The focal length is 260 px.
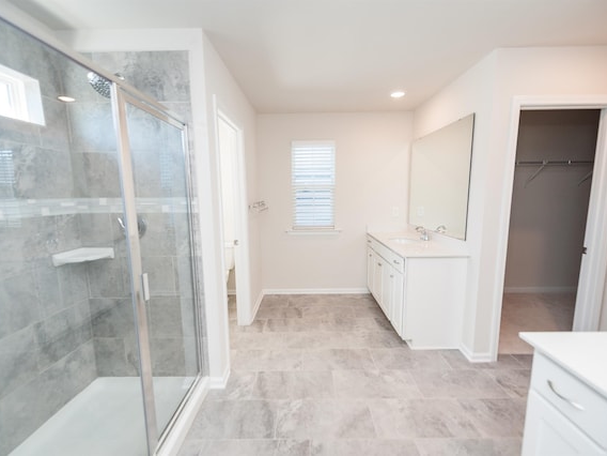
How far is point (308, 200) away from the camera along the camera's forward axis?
12.2 ft

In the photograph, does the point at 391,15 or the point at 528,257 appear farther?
the point at 528,257

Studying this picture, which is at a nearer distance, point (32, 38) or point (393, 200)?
point (32, 38)

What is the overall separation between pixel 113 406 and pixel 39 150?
1.77m

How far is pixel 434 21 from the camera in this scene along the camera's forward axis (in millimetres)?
1671

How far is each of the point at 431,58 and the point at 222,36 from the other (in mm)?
1656

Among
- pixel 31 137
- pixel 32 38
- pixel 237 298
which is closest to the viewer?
pixel 32 38

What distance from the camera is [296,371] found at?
220cm

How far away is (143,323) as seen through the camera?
1.47 meters

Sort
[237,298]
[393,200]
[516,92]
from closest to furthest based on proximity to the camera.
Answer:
[516,92] < [237,298] < [393,200]

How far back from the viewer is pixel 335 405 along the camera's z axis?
1851 mm

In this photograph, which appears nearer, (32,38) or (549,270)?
(32,38)

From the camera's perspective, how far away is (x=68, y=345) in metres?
1.82

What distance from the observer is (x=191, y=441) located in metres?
1.60

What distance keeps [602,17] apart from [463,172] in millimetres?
1196

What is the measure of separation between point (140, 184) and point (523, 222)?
4.61m

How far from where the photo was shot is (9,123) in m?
1.49

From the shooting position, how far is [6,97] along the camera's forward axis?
4.87ft

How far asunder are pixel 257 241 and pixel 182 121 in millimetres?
1988

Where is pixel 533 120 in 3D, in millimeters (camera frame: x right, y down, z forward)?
(3070, -1431, 3460)

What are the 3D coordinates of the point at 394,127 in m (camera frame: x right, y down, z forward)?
(1.26, -1.38, 3.58)

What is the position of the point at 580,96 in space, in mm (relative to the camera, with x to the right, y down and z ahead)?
(2133, -1006, 1995)

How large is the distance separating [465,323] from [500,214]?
1.04 meters
